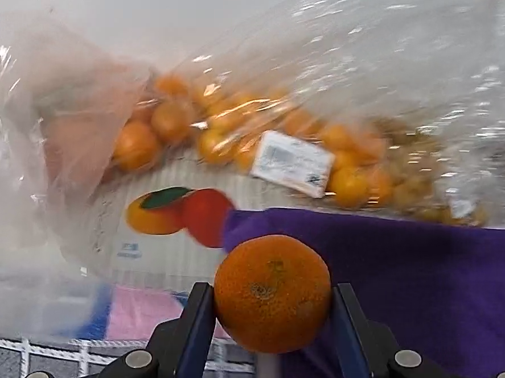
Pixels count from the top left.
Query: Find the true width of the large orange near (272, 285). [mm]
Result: 36
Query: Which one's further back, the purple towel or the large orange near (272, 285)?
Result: purple towel
